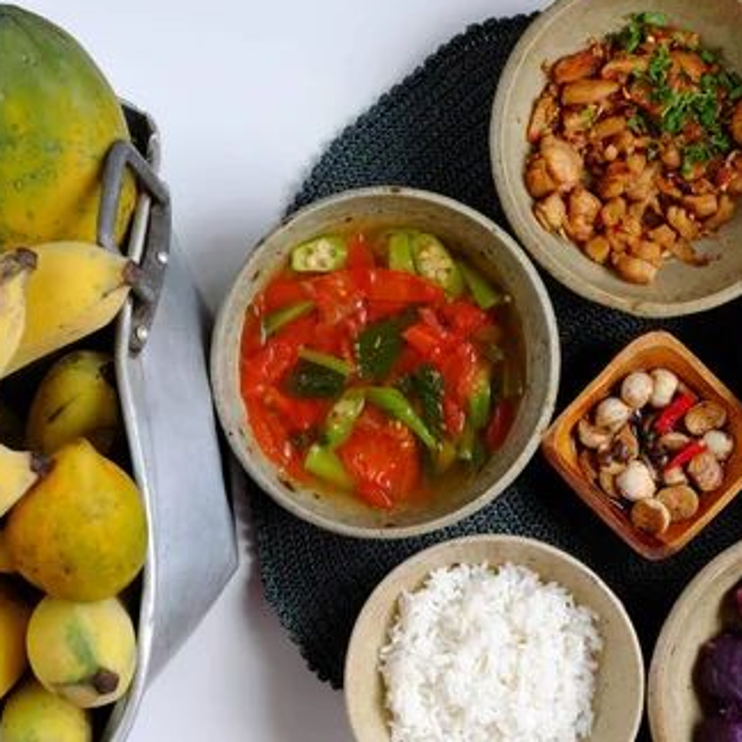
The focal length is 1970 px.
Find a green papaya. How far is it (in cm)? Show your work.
Location: (14, 138)
Endpoints: (1, 253), (30, 12)
Apparent span = √((30 − 1)² + (253 − 12)²) = 243 px
True span ≈ 9.5 cm
Distance = focal length × true span ÷ apparent span = 1970 × 9.5 ÷ 243 = 77.0 cm
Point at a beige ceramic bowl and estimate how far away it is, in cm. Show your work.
Location: (486, 264)
Endpoints: (289, 507), (486, 218)
Apparent span = √((486 − 289)² + (507 − 218)²) = 350 px
True span ≈ 16.5 cm
Distance = focal length × true span ÷ apparent span = 1970 × 16.5 ÷ 350 = 92.9 cm
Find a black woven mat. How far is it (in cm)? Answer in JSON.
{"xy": [594, 333], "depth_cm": 97.9}
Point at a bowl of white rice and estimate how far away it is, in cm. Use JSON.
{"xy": [493, 683], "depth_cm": 93.6}
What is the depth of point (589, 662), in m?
0.958
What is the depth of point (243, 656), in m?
0.986
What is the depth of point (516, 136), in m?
0.957
